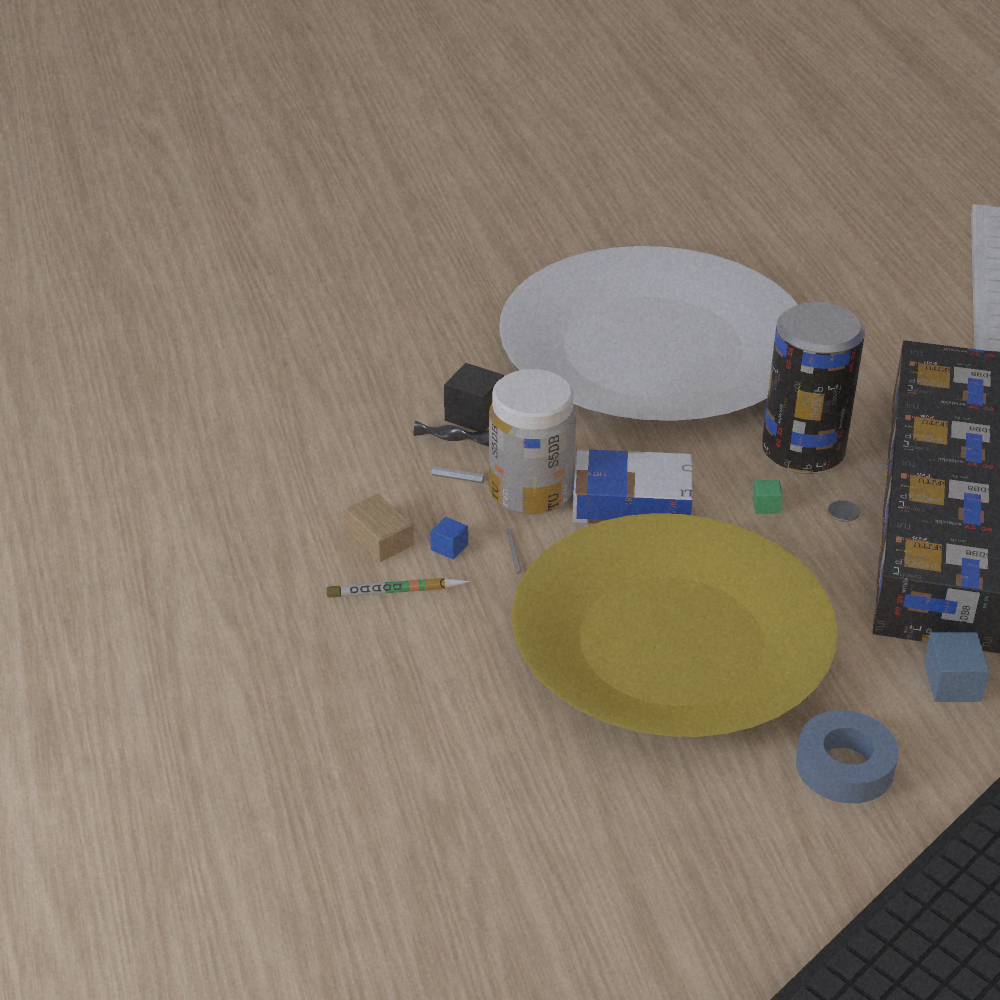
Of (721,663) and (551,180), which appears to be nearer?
(721,663)

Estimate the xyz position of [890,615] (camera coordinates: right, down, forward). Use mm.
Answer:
(271, 80, 1227)

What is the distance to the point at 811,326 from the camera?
4.341 ft

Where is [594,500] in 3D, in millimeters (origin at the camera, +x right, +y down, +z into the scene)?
(71, 0, 1319)

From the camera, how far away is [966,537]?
123.8 centimetres

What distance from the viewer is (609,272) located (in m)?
1.582

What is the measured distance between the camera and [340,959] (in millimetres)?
1030

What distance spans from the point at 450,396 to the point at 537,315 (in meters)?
0.156

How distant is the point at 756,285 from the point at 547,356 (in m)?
0.210

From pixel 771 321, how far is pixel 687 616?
0.375m

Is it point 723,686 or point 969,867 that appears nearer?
point 969,867

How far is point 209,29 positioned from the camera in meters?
2.003

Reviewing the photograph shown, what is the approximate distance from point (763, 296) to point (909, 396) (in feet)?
0.729

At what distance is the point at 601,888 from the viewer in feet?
3.510

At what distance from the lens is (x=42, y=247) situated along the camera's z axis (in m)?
1.638

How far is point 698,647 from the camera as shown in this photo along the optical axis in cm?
122.6

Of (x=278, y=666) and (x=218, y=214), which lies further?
(x=218, y=214)
